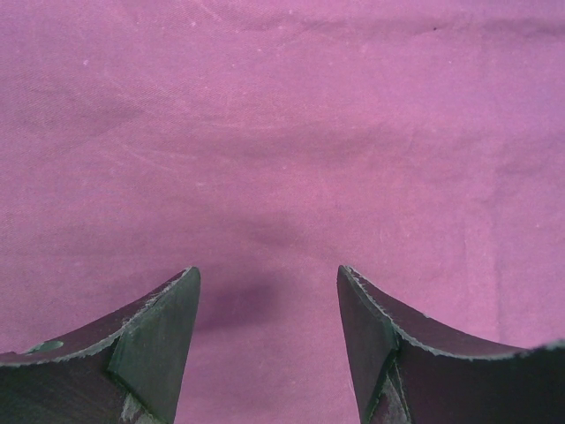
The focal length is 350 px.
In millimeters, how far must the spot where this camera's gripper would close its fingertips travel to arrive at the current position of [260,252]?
42

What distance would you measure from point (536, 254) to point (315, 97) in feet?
0.626

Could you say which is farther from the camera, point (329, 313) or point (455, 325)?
point (455, 325)

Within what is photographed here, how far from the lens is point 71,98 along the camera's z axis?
0.162 m

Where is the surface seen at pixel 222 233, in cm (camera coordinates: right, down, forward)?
(-3.5, 1.0, 18.4)

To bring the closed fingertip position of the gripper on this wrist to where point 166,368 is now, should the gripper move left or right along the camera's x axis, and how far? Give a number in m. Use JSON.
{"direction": "left", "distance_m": 0.029}

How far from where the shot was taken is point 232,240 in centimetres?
18.6

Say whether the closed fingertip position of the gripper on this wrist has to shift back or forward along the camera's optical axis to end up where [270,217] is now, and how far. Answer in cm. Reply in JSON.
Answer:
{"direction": "forward", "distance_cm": 4.2}

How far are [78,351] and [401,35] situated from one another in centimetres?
22.1

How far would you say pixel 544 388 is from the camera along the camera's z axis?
38 millimetres

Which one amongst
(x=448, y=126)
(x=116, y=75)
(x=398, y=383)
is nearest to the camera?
(x=398, y=383)

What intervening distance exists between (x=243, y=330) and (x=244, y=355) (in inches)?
0.56

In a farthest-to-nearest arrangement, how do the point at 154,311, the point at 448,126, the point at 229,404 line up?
1. the point at 448,126
2. the point at 229,404
3. the point at 154,311

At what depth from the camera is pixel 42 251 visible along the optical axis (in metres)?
0.163

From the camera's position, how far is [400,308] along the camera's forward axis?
0.096 m

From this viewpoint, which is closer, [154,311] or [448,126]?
[154,311]

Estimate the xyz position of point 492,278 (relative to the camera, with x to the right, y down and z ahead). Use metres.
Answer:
(0.138, 0.043, 0.230)

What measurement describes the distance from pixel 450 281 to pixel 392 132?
10.3cm

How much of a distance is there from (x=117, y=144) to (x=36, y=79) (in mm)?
45

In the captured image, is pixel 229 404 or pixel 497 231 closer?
pixel 229 404

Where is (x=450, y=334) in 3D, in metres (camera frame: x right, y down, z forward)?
(0.037, 0.027, 0.078)

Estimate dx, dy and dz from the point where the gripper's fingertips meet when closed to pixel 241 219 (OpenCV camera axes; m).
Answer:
(-0.017, -0.022, 0.038)

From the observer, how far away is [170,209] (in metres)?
0.177

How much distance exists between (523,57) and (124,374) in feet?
0.934

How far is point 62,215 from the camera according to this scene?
0.164 meters

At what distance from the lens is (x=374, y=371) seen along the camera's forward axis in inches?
3.62

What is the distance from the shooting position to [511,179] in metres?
0.230
